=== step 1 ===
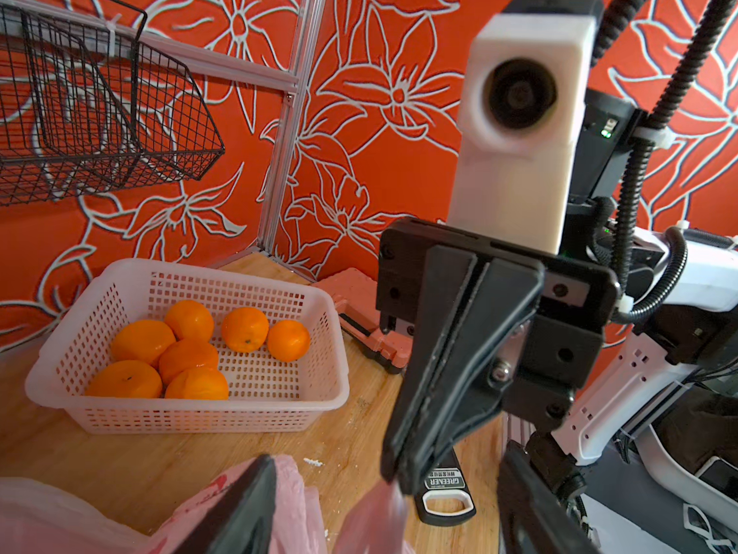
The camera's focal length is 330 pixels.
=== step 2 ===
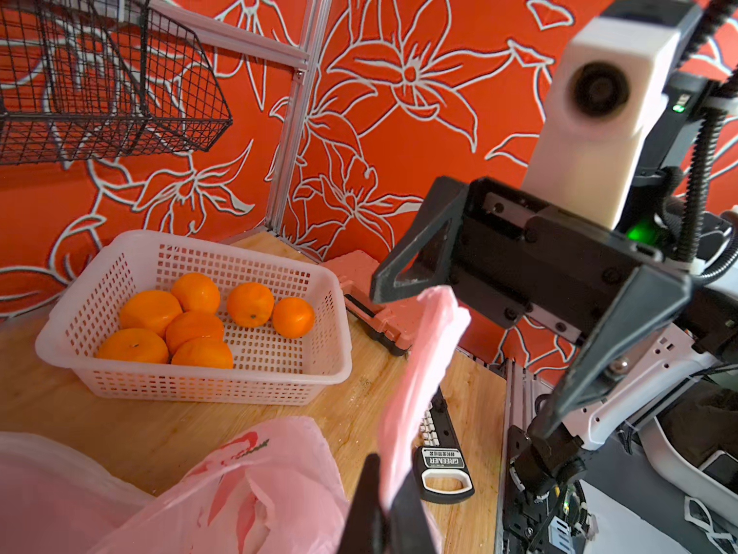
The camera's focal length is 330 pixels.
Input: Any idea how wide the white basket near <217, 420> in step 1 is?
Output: 0.255 metres
